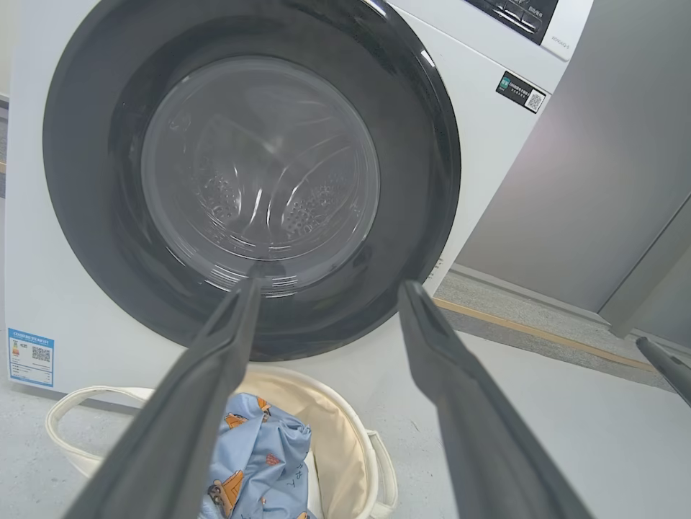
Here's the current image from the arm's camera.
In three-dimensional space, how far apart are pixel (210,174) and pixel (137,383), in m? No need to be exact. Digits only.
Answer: 0.38
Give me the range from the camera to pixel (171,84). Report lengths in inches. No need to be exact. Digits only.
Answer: 15
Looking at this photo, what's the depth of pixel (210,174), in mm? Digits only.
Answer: 459
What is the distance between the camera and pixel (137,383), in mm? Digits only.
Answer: 581
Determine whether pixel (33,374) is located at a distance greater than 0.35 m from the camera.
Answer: Yes
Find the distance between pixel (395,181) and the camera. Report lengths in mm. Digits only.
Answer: 436
